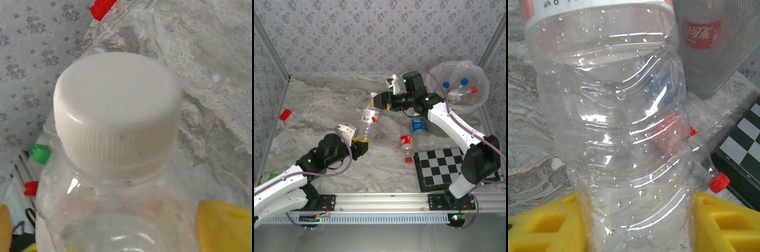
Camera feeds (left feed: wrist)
Robot, is the white cap near column 118, row 108 under 2 cm from your finger tips?
no

